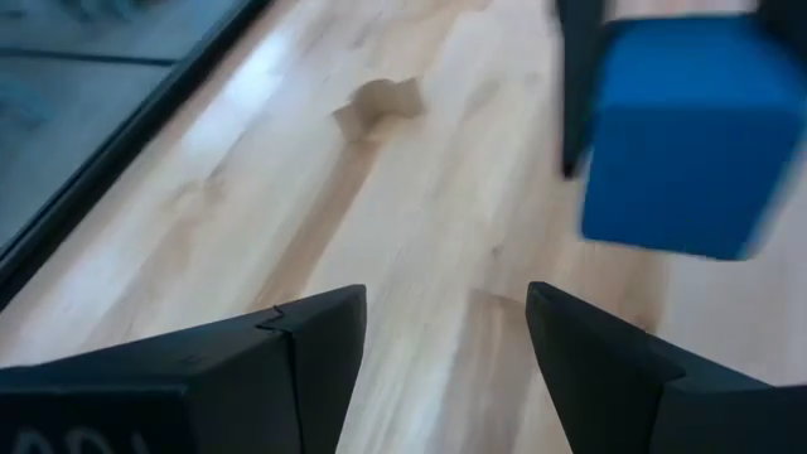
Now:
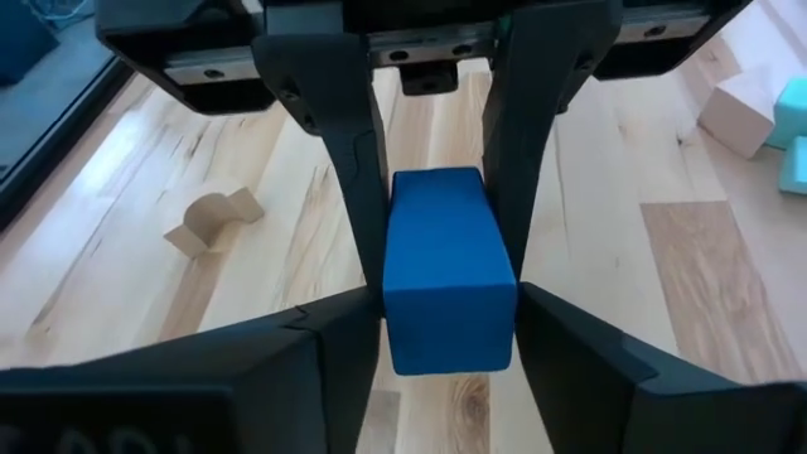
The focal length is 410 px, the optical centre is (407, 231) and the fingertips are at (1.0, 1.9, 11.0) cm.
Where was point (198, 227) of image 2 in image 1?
[361, 112]
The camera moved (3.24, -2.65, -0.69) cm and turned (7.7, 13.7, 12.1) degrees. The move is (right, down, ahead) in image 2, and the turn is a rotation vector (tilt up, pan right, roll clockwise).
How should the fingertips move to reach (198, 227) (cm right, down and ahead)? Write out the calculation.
Match in image 1: (361, 112)
Lens distortion: small
Without the rotation = (361, 112) rotated by (-7.7, -13.7, -12.1) degrees = (241, 187)
Parallax in x = 241 - 198 = 43 px
Pixels from centre = 241 - 407 = -166 px
Depth = (focal length * move right - pixels from centre * move ahead) / parallax = (410 * 3.24 - (-166) * (-0.69)) / 43 = (1328.4 - 114.54) / 43 = 1213.86 / 43 = 28.2 cm
Right of the camera = (x - centre x) * depth / focal length = (198 - 407) * 28.2 / 410 = -14.4 cm
Down from the camera = (y - centre y) * depth / focal length = (227 - 231) * 28.2 / 410 = -0.3 cm
From the fingertips = (right, down, depth) - fingertips = (-14.4, -0.3, 28.2) - (1.0, 1.9, 11.0) = (-15.4, -2.2, 17.2) cm
Between the fingers? no
